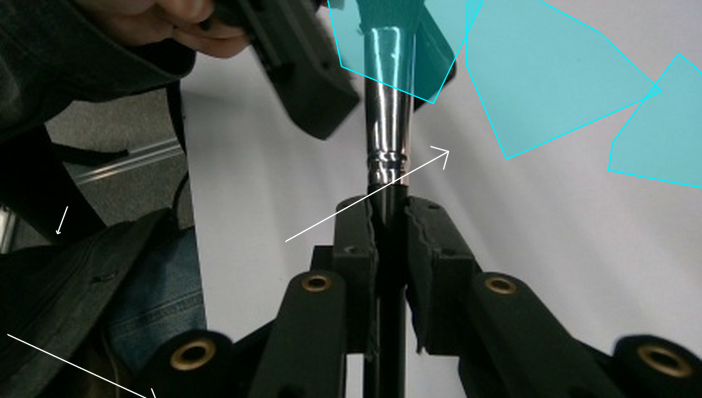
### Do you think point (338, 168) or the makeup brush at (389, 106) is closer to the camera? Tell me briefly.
The makeup brush at (389, 106) is the nearer one.

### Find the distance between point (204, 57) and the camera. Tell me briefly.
About 32.7 cm from the camera.

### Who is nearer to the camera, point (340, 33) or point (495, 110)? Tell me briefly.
Pretty sure it's point (495, 110).

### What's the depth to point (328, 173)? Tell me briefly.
The camera is 23.8 cm from point (328, 173).

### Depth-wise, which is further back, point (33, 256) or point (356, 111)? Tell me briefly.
The farther one is point (33, 256).

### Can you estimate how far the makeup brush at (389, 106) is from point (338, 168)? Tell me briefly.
Estimated: 14.5 cm.

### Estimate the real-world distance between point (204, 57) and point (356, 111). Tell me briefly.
16.5 cm

